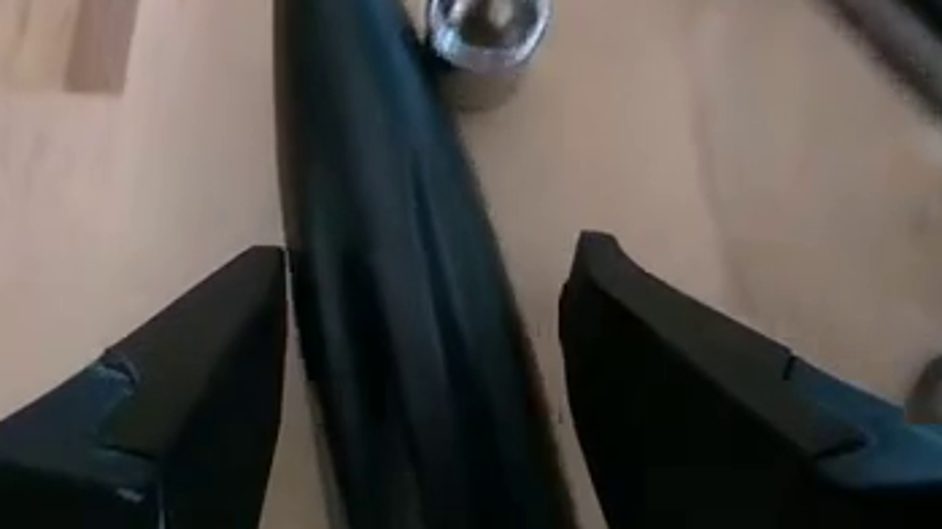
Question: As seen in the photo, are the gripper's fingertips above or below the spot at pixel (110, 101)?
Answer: below

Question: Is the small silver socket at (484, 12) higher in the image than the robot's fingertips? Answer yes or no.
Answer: yes

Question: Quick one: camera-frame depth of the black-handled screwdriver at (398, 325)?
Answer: ~9.9 centimetres

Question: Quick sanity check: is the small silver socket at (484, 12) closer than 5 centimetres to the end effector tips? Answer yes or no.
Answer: yes

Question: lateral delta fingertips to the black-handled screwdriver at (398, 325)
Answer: left by 0.5 centimetres

